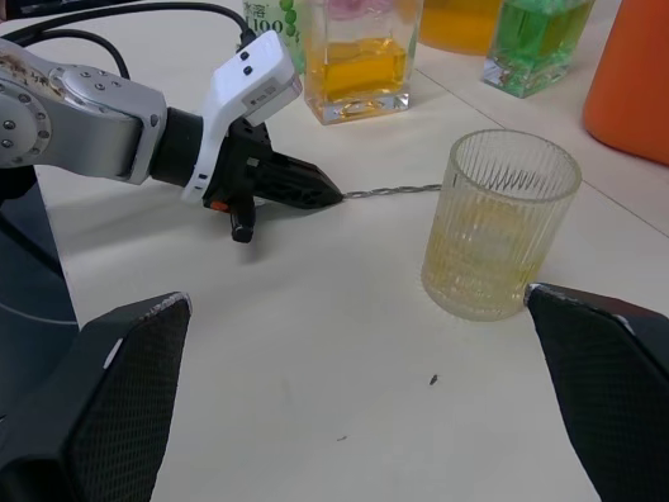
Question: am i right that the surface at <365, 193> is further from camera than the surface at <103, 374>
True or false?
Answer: true

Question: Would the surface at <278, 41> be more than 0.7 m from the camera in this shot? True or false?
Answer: false

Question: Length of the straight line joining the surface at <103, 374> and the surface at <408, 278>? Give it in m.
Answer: 0.283

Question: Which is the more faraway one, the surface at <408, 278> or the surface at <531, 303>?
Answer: surface at <408, 278>

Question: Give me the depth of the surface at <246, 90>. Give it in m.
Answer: 0.285

